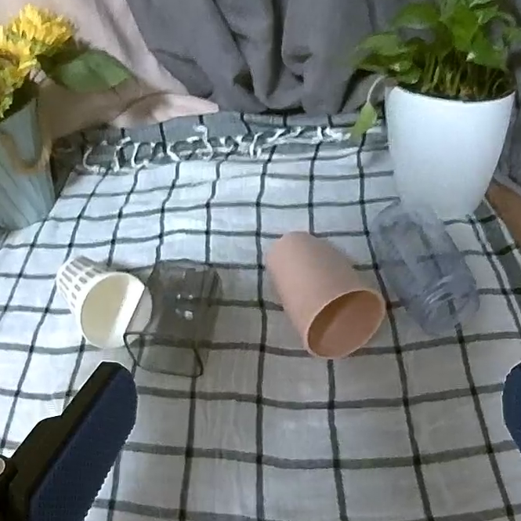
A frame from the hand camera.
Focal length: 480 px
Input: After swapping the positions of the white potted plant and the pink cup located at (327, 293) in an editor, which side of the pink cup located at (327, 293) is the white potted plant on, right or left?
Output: left
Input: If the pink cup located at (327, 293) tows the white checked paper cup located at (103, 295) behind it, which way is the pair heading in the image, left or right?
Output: right
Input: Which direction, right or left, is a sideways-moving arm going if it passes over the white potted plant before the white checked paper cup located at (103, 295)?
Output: left
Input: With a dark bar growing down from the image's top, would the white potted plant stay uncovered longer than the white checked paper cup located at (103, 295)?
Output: no
